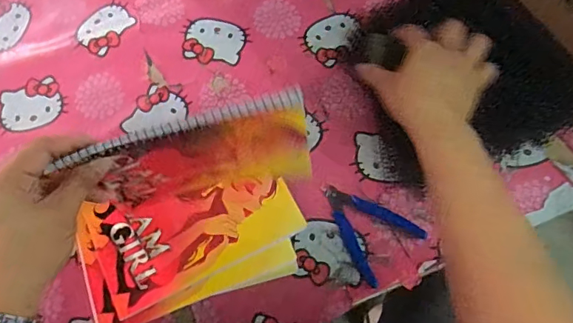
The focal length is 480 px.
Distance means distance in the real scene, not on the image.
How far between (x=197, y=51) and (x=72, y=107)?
17.5 centimetres

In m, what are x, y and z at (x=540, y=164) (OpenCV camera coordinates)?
(0.290, 0.004, 0.546)

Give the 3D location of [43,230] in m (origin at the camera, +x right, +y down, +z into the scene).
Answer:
(-0.168, 0.048, 0.329)

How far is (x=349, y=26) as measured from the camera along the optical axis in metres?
0.63

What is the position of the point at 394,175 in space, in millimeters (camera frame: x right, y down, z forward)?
(124, 16, 550)

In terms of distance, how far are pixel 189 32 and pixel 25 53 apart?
0.738ft

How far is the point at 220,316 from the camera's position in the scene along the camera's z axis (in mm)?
502

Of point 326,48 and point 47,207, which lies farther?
point 326,48

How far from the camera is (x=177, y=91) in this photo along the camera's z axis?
61.0 cm

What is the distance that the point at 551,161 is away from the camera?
54.5 cm

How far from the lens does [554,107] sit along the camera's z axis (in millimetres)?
539

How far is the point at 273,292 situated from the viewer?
51.1 centimetres

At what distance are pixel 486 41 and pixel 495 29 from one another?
0.12m

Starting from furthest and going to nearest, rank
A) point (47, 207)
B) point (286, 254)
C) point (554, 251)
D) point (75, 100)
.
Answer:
point (554, 251)
point (75, 100)
point (286, 254)
point (47, 207)

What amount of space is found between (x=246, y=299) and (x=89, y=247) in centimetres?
16.9

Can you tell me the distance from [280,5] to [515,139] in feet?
1.14

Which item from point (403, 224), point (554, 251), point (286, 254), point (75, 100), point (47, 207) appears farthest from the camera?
point (554, 251)

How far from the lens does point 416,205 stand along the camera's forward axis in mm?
534

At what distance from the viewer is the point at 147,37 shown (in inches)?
25.14

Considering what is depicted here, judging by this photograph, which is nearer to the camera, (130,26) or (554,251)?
(130,26)

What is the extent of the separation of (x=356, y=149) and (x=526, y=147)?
0.642 feet

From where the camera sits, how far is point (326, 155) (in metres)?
0.57

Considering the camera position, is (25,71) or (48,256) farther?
(25,71)
